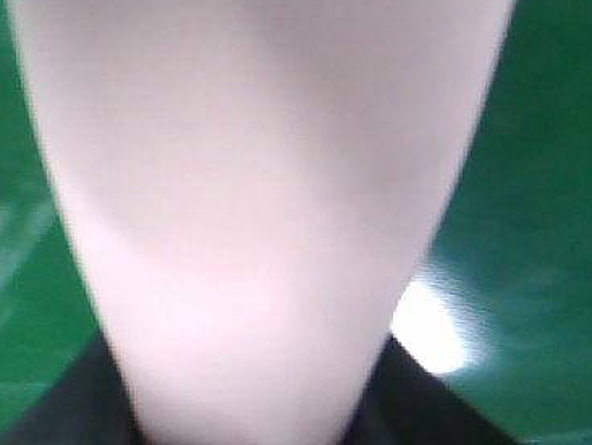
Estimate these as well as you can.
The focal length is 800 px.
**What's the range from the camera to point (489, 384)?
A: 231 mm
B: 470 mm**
A

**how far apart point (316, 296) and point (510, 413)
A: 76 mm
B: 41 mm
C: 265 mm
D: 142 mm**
D

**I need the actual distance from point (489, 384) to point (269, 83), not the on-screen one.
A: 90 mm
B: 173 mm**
B

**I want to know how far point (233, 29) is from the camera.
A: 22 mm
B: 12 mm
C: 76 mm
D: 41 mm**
C

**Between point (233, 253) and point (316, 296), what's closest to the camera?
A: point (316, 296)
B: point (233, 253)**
B

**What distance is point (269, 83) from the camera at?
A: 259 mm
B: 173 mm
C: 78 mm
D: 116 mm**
C

